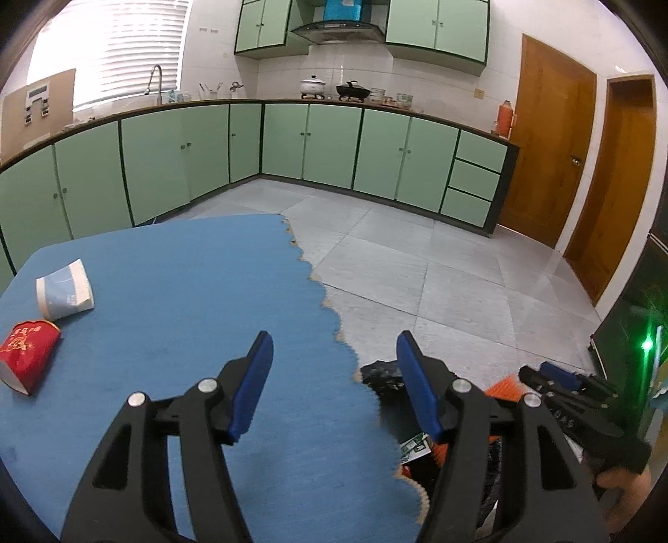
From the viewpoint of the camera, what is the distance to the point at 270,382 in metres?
0.160

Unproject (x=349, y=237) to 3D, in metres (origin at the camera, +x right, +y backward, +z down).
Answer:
(0.077, -1.457, -0.210)

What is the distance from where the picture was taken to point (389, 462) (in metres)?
0.120

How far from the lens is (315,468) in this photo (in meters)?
0.116

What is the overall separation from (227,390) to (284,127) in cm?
232.9

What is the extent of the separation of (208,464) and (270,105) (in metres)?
2.461

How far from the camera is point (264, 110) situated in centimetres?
192.0

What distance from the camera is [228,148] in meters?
1.761

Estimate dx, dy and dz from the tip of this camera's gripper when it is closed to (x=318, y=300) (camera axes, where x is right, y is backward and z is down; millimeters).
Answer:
(-15, -91, -12)

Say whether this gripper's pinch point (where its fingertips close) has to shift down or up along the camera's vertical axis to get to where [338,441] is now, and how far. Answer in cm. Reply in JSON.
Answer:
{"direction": "down", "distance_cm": 6.6}

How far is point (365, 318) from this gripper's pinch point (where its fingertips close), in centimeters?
83.5

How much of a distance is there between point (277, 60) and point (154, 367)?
10.240 ft

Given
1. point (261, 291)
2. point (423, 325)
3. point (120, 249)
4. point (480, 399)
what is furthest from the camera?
point (423, 325)

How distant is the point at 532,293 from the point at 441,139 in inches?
47.57

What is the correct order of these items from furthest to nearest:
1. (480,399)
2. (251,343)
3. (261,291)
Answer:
(261,291) → (251,343) → (480,399)

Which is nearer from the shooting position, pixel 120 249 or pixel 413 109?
pixel 120 249

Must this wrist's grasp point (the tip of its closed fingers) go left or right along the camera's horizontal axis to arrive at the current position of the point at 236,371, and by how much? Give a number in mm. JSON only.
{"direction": "left", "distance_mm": 36}

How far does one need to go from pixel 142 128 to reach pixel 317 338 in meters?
1.638

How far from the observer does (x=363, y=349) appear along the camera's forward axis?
2.715ft

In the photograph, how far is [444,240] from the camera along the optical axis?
1.586 metres

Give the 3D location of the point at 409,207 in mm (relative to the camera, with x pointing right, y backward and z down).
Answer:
(578, -1915, -524)

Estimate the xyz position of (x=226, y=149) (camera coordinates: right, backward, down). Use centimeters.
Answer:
(-88.0, -174.1, -99.6)

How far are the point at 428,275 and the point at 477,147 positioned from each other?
1.080 metres

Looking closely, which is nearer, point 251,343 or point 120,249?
point 251,343

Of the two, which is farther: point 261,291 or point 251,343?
point 261,291

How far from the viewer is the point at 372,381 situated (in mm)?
403

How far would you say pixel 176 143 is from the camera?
1.268 meters
